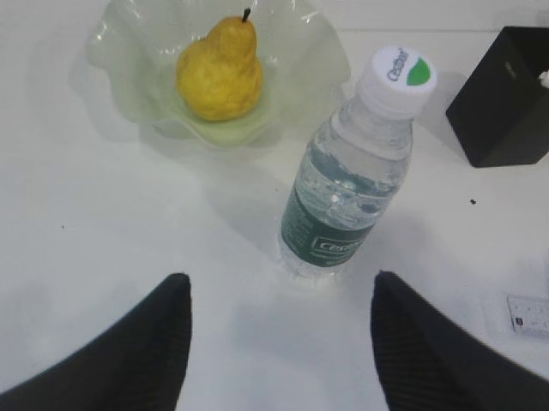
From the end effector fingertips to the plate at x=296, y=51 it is 35.1 centimetres.
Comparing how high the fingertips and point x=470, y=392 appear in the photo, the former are higher.
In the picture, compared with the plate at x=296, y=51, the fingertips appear lower.
